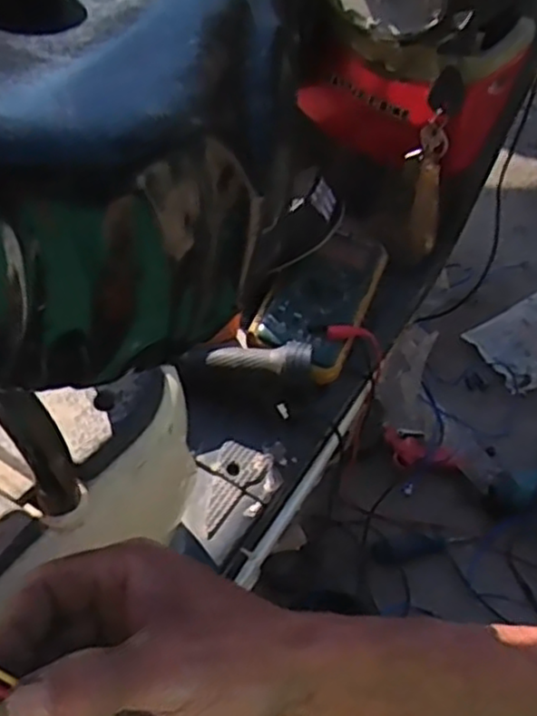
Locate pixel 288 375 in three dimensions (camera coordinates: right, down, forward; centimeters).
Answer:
(1.7, 1.5, 60.1)

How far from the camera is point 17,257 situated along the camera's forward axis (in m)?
0.182

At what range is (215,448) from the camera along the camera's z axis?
1.975 feet

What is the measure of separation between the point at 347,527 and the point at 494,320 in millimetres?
502

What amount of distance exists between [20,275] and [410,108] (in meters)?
0.592

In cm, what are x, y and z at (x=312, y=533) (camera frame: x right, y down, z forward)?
(5.5, 21.9, 88.1)

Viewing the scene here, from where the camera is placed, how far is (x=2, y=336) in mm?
193

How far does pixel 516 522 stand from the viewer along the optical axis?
0.944m

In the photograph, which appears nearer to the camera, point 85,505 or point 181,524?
point 85,505

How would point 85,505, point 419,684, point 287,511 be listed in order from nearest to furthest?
point 419,684
point 85,505
point 287,511

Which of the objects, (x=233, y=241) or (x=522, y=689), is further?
(x=522, y=689)

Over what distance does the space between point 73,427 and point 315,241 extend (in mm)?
366

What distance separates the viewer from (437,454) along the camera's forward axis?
3.244ft

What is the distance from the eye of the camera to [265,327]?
658mm

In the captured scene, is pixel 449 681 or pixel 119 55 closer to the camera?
pixel 119 55

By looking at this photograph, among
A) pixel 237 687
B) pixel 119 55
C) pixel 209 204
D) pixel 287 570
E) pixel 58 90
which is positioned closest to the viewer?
pixel 58 90

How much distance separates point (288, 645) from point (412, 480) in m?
0.732

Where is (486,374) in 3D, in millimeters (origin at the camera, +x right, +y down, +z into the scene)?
(352, 26, 1136)

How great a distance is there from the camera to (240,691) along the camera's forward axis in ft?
0.891

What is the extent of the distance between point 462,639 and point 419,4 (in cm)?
60.6

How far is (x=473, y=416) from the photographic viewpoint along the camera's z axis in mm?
1083

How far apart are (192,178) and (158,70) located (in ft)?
0.110

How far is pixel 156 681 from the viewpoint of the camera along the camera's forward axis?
25.9 cm
